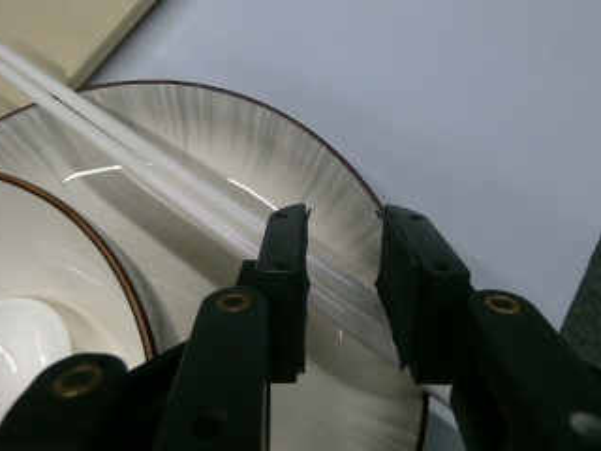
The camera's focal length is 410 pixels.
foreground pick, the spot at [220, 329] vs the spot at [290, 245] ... The spot at [220, 329].
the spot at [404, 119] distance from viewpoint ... 205 mm.
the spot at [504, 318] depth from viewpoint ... 66 mm.
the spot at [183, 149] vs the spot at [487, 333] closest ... The spot at [487, 333].
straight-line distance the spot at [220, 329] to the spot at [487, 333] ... 42 mm.
